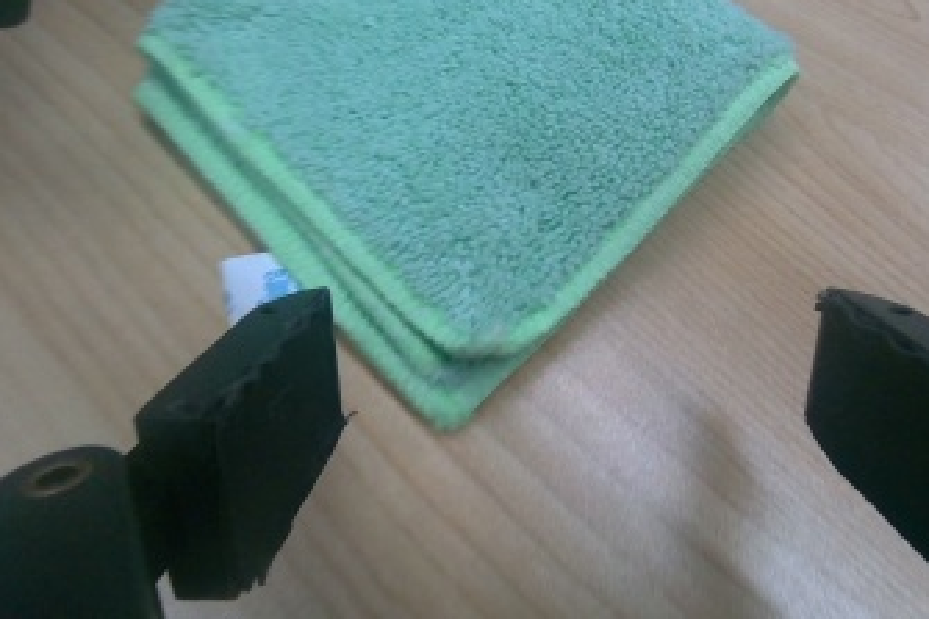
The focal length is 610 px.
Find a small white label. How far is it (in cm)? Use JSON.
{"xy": [259, 281], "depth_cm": 13.4}
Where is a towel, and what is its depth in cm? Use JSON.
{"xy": [450, 115], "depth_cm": 14.2}
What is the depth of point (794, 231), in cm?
14.6
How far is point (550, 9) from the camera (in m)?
0.149
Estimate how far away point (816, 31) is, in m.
0.175
